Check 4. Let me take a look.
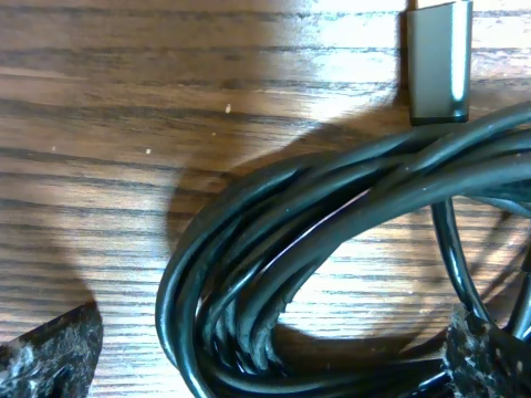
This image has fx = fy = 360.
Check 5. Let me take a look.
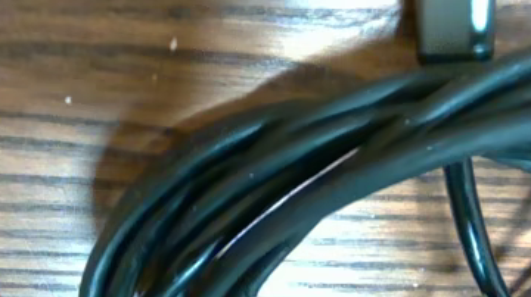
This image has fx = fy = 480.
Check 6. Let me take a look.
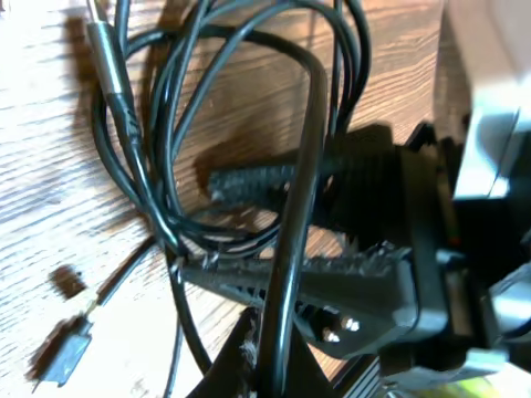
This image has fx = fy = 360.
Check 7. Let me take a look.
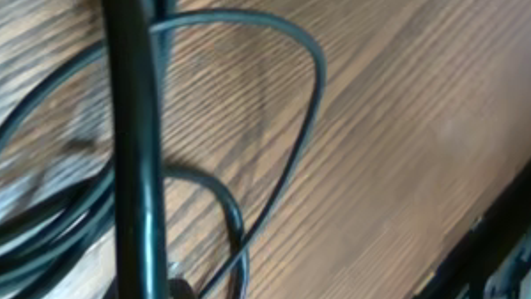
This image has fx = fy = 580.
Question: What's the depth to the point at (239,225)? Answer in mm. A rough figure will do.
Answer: About 231 millimeters.

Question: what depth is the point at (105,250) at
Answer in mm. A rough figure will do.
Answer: About 184 millimeters.

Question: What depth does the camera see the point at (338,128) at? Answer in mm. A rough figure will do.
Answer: About 263 millimeters.

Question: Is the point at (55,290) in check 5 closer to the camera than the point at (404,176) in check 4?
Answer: No.

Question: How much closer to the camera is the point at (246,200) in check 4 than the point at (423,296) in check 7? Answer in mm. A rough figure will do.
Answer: 322 millimeters.

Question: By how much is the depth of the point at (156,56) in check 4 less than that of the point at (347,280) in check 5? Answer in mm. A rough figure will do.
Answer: 34 millimeters.

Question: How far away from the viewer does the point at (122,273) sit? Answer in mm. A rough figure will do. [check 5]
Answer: About 79 millimeters.

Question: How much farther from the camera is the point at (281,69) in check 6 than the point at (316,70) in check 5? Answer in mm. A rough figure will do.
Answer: 104 millimeters.

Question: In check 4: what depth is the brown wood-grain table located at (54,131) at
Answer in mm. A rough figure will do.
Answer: About 74 millimeters.

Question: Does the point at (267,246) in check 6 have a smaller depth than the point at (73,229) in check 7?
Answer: No.

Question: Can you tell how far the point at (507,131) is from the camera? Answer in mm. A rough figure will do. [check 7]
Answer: About 416 millimeters.

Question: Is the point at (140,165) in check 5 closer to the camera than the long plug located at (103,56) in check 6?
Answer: Yes.

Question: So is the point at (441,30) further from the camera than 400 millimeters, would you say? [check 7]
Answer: No.

